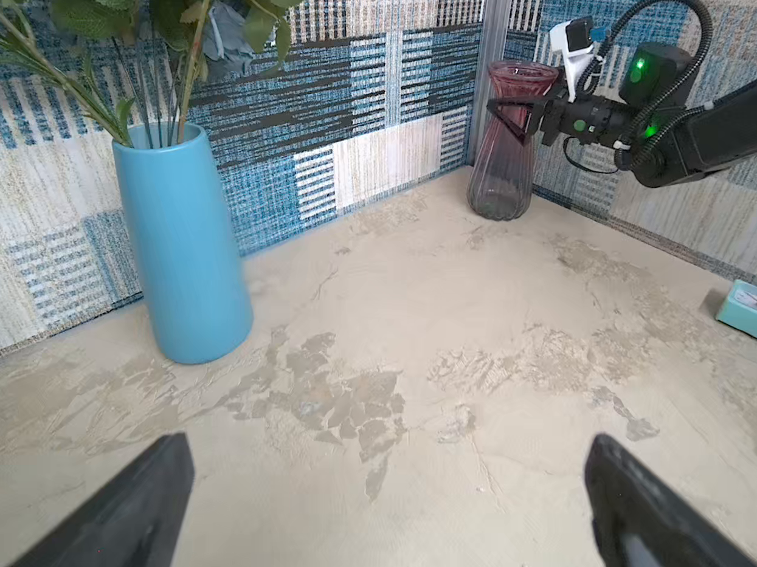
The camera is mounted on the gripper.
- Which half of the picture would contain the blue vase, left or right, after a flip that keeps the left and right edges where they are?
= left
- Sorting detections by x ascending, would the blue vase come after or before an object sitting exactly at the image centre?
= before
